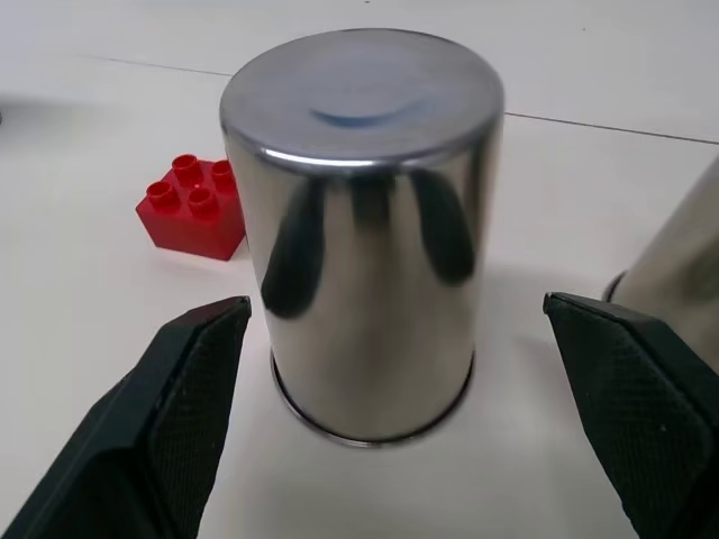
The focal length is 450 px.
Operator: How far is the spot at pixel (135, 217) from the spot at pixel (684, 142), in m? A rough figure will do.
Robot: 0.25 meters.
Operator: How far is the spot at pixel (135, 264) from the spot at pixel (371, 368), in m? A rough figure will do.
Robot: 0.12 meters.
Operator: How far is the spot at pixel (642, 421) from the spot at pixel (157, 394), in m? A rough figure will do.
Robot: 0.07 meters.
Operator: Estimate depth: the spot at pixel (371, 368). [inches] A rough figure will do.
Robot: 4 inches.
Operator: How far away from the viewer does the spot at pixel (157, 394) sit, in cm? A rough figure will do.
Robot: 6 centimeters.
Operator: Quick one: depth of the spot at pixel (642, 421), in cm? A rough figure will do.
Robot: 7 centimeters.
